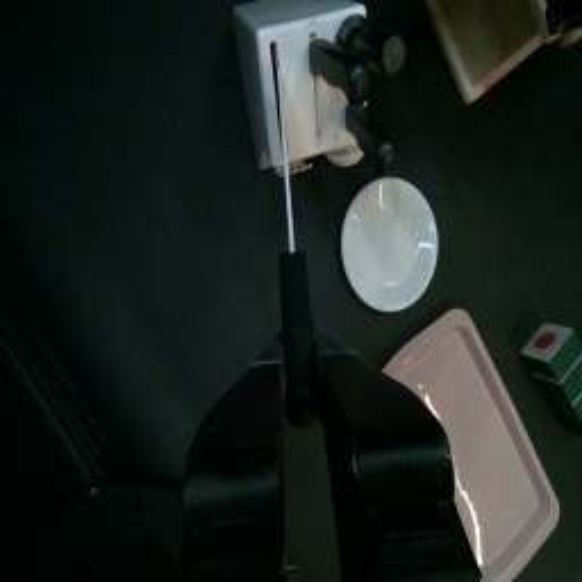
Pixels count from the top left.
[request] Point to a pink tray, then give the depth in cm. Format: JSON
[reply] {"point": [489, 446], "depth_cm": 36.2}
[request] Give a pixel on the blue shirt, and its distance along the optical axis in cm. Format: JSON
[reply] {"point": null, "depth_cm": null}
